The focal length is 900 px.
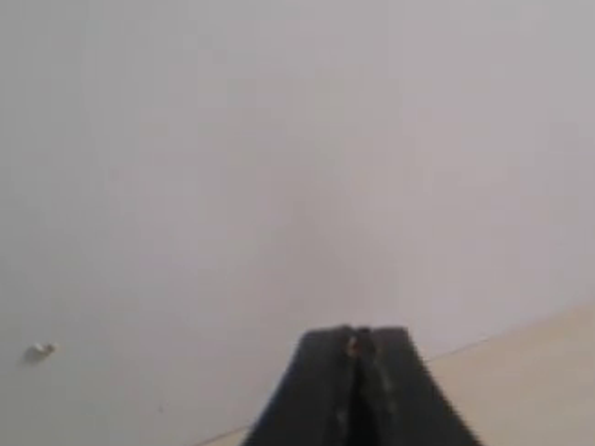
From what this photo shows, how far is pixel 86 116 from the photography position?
692 mm

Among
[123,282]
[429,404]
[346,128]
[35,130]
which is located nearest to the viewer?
[429,404]

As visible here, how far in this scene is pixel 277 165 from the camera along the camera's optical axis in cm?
77.8

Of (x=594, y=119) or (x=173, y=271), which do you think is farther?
(x=594, y=119)

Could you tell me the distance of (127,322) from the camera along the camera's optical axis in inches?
29.47

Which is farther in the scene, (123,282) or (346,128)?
(346,128)

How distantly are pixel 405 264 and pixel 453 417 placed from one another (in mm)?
786

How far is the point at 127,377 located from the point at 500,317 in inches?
15.77

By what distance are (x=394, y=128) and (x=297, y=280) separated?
0.166 meters

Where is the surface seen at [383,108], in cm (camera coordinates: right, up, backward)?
(7.9, 10.5, -81.5)

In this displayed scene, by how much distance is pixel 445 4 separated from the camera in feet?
2.691

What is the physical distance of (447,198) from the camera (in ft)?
2.874

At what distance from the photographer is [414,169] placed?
33.45 inches

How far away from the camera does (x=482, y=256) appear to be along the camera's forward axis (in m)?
0.916

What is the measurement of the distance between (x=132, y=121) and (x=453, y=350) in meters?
0.416

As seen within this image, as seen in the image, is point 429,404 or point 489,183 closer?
point 429,404

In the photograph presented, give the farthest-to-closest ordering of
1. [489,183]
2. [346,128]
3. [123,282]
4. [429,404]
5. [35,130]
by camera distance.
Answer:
1. [489,183]
2. [346,128]
3. [123,282]
4. [35,130]
5. [429,404]

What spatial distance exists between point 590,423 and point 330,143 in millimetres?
325

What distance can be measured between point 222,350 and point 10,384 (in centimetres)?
17.4

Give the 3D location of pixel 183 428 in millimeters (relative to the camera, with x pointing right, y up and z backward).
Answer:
(-97, -175, -797)

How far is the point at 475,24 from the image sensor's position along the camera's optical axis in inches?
33.18

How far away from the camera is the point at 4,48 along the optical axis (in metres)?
0.653

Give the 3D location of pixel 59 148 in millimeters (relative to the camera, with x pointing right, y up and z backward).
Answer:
(-179, 57, -689)
